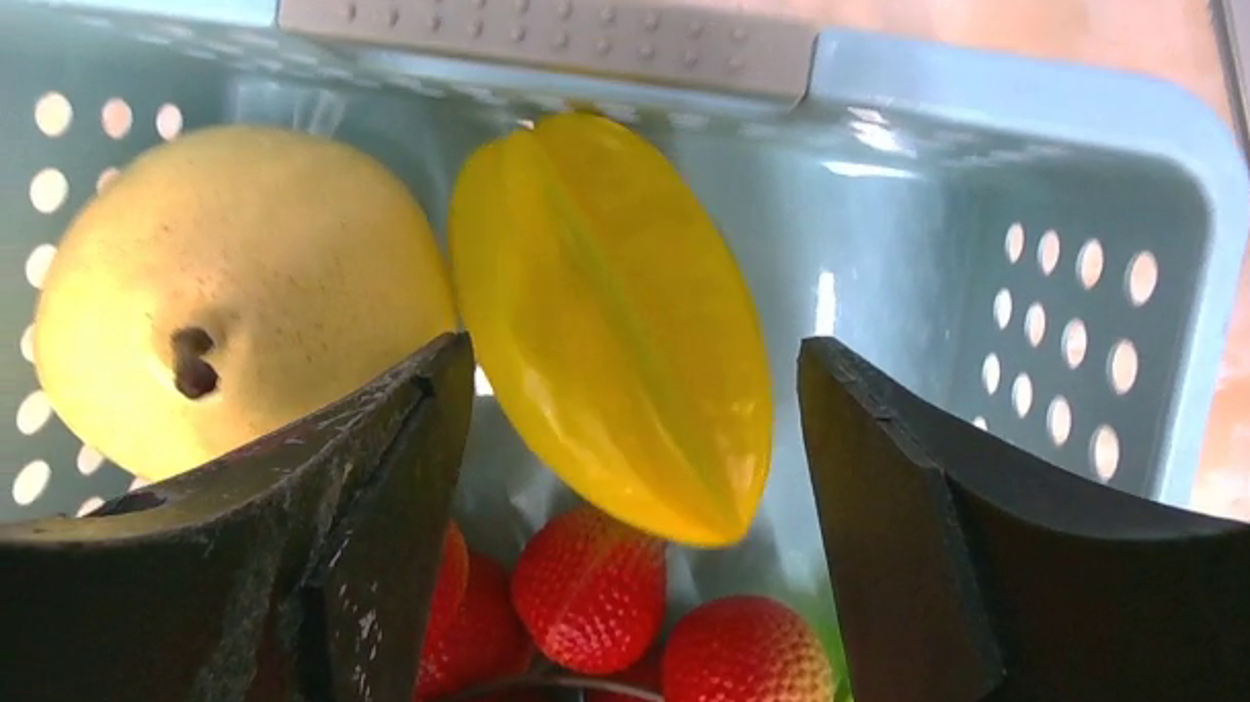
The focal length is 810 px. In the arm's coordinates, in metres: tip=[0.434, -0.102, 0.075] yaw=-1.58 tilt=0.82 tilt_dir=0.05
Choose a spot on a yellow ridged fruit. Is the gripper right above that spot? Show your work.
Yellow ridged fruit: pixel (618, 261)
Spot straight below the gripper: (636, 353)
Gap right in the picture ≈ -0.003 m
Gap up in the picture ≈ 0.017 m
Picture right, in the arm's axes = (cos(yaw), sin(yaw)) = (cos(-1.58), sin(-1.58)) = (-0.009, -1.000)
Picture up, in the arm's axes = (-sin(yaw), cos(yaw)) = (1.000, -0.009)
Move = gap right × picture right + gap up × picture up = -0.003 × (-0.009, -1.000) + 0.017 × (1.000, -0.009) = (0.017, 0.003) m
Target = tip + move = (0.434, -0.102) + (0.017, 0.003) = (0.451, -0.099) m
Length of the move = √(0.017² + 0.003²) = 0.017 m
Lined up (within 0.02 m)? 0.017 < 0.02, so yes
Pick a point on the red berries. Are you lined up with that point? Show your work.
Red berries: pixel (598, 588)
Spot straight below the gripper: (636, 353)
Gap right in the picture ≈ -0.010 m
Gap up in the picture ≈ -0.060 m
Picture right, in the arm's axes = (cos(yaw), sin(yaw)) = (cos(-1.58), sin(-1.58)) = (-0.009, -1.000)
Picture up, in the arm's axes = (-sin(yaw), cos(yaw)) = (1.000, -0.009)
Move = gap right × picture right + gap up × picture up = -0.010 × (-0.009, -1.000) + (-0.060) × (1.000, -0.009) = (-0.060, 0.011) m
Target = tip + move = (0.434, -0.102) + (-0.060, 0.011) = (0.374, -0.091) m
Length of the move = √((-0.060)² + 0.011²) = 0.061 m
Lined up (within 0.02 m)? 0.061 ≥ 0.02, so no
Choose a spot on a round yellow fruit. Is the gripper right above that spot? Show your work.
Round yellow fruit: pixel (228, 288)
Spot straight below the gripper: (636, 353)
Gap right in the picture ≈ -0.068 m
Gap up in the picture ≈ 0.012 m
Picture right, in the arm's axes = (cos(yaw), sin(yaw)) = (cos(-1.58), sin(-1.58)) = (-0.009, -1.000)
Picture up, in the arm's axes = (-sin(yaw), cos(yaw)) = (1.000, -0.009)
Move = gap right × picture right + gap up × picture up = -0.068 × (-0.009, -1.000) + 0.012 × (1.000, -0.009) = (0.013, 0.068) m
Target = tip + move = (0.434, -0.102) + (0.013, 0.068) = (0.447, -0.034) m
Length of the move = √(0.013² + 0.068²) = 0.069 m
Lined up (within 0.02 m)? 0.069 ≥ 0.02, so no
